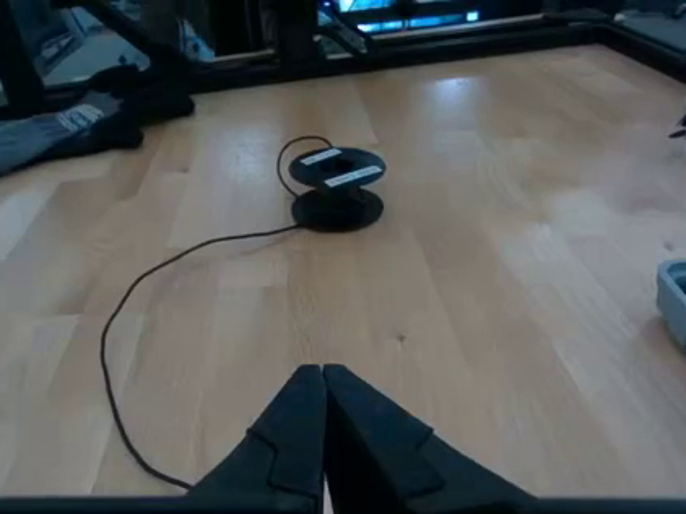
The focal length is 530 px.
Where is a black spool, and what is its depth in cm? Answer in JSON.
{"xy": [337, 209], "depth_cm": 37.1}
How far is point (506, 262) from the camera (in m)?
0.319
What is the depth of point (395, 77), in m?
0.610
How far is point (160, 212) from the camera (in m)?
0.425
